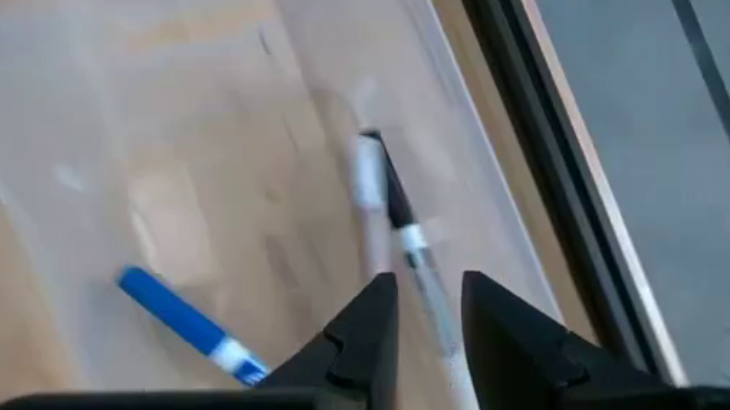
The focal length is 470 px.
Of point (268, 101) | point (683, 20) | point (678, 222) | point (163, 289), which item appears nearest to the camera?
point (163, 289)

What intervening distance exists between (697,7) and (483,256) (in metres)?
1.654

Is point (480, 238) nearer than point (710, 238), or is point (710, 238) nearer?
point (480, 238)

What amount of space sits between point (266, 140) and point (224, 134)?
18 mm

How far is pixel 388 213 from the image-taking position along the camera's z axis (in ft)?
0.702

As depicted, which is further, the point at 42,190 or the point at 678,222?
the point at 678,222

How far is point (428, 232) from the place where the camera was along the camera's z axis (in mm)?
220

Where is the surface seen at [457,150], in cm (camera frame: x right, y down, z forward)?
(4.6, -2.7, 23.0)

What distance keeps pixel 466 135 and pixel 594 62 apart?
1270mm

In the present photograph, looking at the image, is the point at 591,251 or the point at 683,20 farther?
the point at 683,20

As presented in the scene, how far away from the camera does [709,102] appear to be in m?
1.360

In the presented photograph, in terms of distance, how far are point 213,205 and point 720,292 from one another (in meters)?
1.535

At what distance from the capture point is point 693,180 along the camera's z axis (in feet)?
4.270

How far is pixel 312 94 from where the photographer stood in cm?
22.0

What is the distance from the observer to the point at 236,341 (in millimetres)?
196

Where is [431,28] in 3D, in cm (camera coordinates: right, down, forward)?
(3.4, -9.1, 23.9)

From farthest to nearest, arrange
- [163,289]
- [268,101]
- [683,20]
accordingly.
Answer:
[683,20] > [268,101] > [163,289]

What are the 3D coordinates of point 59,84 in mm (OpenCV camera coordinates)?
(-125, -49, 197)

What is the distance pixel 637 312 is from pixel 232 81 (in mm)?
224

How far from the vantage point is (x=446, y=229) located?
0.222 metres

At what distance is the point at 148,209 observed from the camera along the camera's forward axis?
197mm

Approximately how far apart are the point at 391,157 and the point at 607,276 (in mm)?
121

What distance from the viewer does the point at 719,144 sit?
1344 mm
